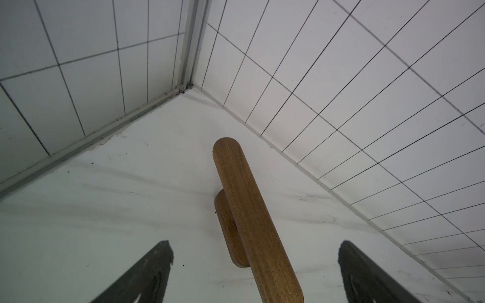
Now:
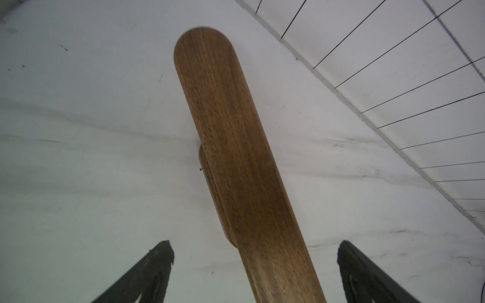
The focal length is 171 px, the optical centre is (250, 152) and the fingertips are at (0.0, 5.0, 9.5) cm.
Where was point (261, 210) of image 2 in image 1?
[257, 222]
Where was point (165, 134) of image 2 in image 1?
[195, 190]
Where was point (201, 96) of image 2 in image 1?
[226, 166]
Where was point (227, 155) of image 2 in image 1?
[239, 194]
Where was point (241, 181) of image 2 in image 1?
[246, 207]
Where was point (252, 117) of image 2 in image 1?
[250, 176]
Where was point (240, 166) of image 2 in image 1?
[245, 199]
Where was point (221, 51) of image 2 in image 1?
[234, 147]
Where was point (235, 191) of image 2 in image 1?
[243, 212]
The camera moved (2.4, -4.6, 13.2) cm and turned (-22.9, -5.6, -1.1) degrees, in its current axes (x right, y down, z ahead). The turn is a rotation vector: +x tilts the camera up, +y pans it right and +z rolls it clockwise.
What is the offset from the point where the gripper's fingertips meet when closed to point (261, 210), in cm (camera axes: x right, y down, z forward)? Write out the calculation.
In image 1: (257, 222)
Lens distortion: small
With the camera's turn undone = (257, 222) rotated by (22.9, 5.6, 1.1) degrees = (272, 151)
Shift in y = 151 − 210 = -59 px
Pixels from centre = 151 − 152 = -1 px
Depth = (focal length × move down − pixels from centre × move ahead) / shift = (171 × (-4.6) − (-1) × 13.2) / (-59) = (-786.6 − (-13.2)) / (-59) = -773.4 / (-59) = 13.1 cm
Right of the camera ≈ 0.8 cm
Down from the camera ≈ 4.2 cm
Offset = (right, down, depth) − fingertips = (0.8, 4.2, 13.1) − (0.0, 5.0, 9.5) = (0.8, -0.8, 3.6) cm
If I closed now, would that point be between the fingertips? no
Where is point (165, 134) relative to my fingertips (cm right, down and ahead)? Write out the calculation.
In image 1: (195, 190)
Lens distortion: small
With the camera's turn undone = (195, 190) rotated by (22.9, 5.6, 1.1) degrees = (213, 120)
Shift in x = 213 − 165 = 48 px
Pixels from centre = 213 − 250 = -37 px
Depth = (focal length × move right − pixels from centre × move ahead) / shift = (171 × 2.4 − (-37) × 13.2) / 48 = (410.4 − (-488.4)) / 48 = 898.8 / 48 = 18.7 cm
Right of the camera ≈ -9.4 cm
Down from the camera ≈ -1.8 cm
Offset = (right, down, depth) − fingertips = (-9.4, -1.8, 18.7) − (0.0, 5.0, 9.5) = (-9.4, -6.8, 9.2) cm
If I closed now, would that point be between the fingertips? no
